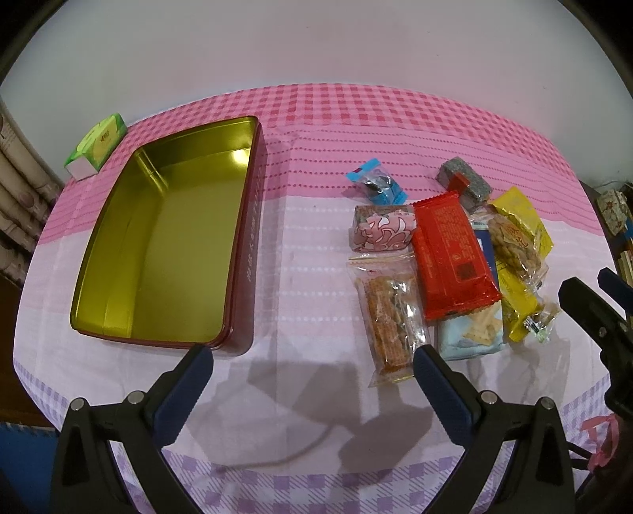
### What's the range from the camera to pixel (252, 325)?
6.9 inches

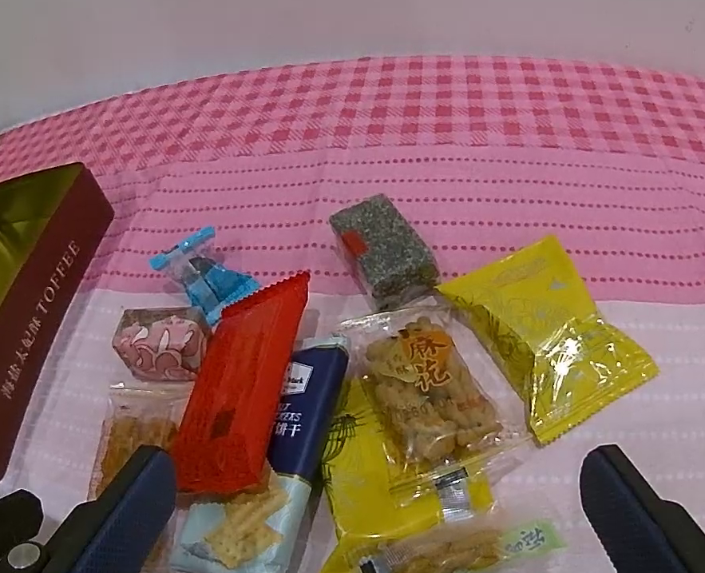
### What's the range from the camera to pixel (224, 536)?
6.7 inches

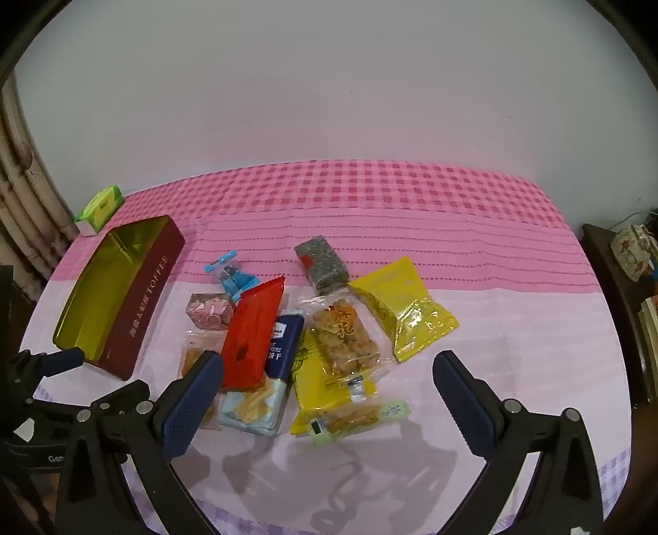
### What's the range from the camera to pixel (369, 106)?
14.0 inches

